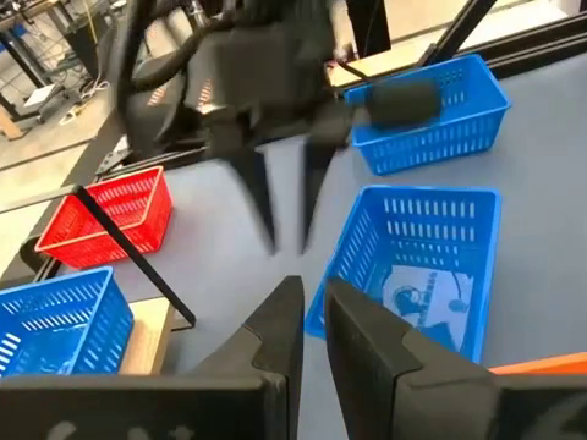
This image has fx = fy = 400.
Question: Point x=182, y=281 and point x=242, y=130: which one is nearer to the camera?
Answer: point x=242, y=130

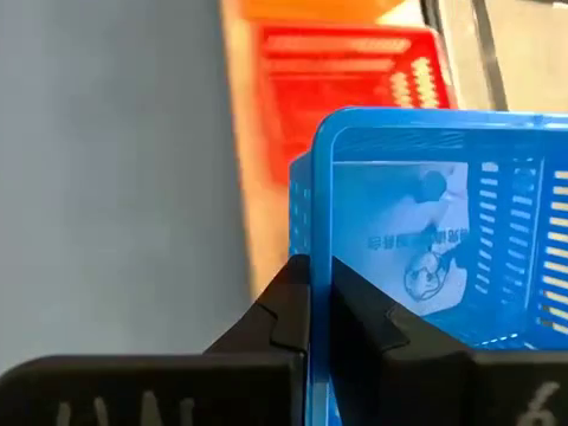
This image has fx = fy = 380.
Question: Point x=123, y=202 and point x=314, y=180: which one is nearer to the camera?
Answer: point x=314, y=180

